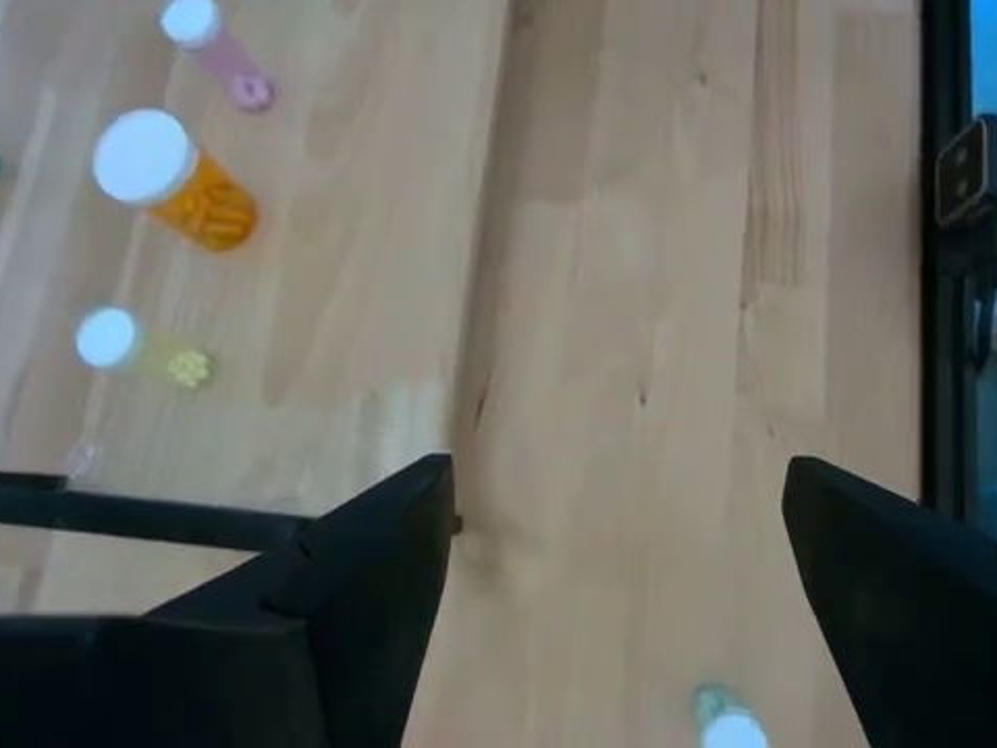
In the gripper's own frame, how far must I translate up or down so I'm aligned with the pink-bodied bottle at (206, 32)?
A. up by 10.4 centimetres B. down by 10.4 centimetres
A.
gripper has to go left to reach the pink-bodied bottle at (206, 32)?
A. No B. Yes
B.
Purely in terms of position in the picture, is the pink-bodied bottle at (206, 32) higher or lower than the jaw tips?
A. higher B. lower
A.
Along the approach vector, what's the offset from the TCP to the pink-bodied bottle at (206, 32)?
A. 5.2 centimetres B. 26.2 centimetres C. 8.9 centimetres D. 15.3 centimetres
B.
